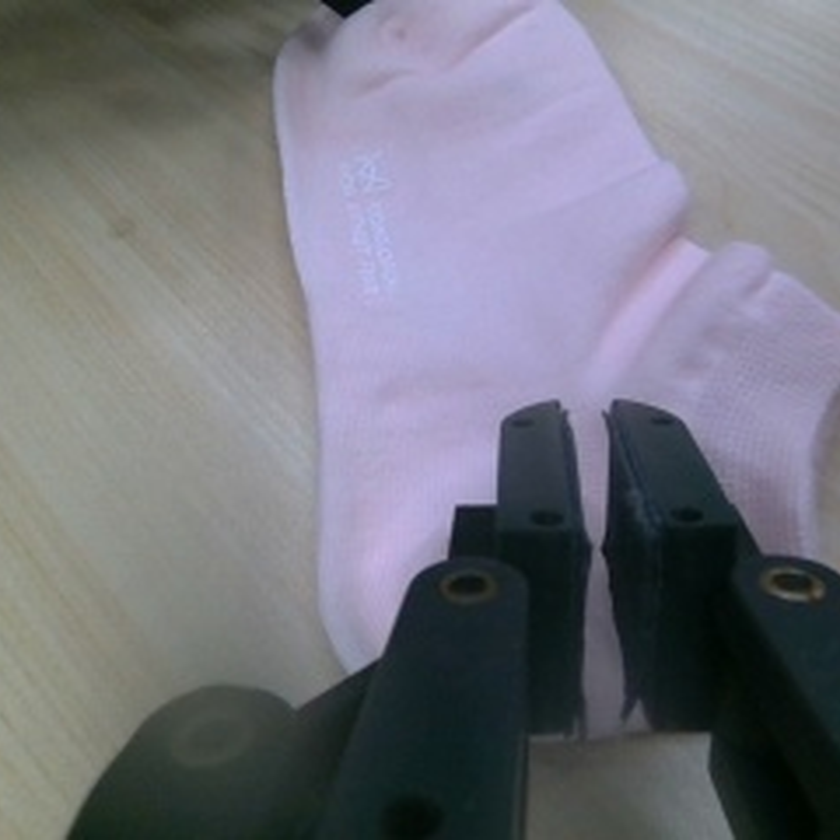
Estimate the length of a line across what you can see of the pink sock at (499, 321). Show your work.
Actual size ~ 8.6 cm
Endpoints: (315, 339), (806, 293)
Size in pixels = sqrt((806 - 315)**2 + (339 - 293)**2) = 493 px
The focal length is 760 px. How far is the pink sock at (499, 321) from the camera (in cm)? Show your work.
Depth = focal length * actual size / size in pixels = 760 * 8.6 / 493 = 13.3 cm
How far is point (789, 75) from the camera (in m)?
0.192
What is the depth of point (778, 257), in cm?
15.8
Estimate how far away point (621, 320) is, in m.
0.122
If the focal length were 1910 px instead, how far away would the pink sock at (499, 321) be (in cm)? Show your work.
Depth = focal length * actual size / size in pixels = 1910 * 8.6 / 493 = 33.3 cm
